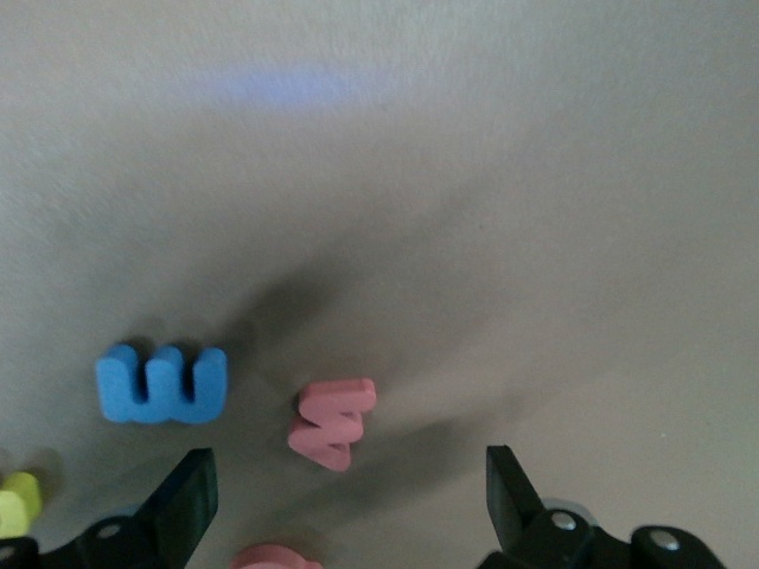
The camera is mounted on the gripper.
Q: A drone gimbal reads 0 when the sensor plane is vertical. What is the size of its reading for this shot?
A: 65°
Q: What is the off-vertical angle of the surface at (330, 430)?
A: 85°
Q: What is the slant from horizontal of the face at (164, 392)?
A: 1°
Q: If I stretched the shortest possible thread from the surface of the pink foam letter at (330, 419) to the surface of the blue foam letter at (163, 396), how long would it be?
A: 23 mm
